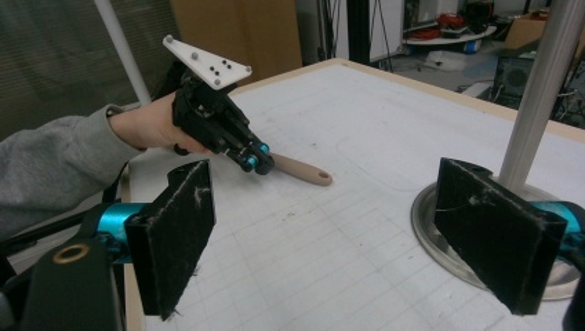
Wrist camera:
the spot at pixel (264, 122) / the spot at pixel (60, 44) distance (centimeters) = 241.3
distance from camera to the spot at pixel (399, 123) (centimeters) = 45.2
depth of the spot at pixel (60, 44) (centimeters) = 213.9
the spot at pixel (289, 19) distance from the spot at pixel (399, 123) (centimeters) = 182.9
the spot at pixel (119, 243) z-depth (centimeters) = 6.9
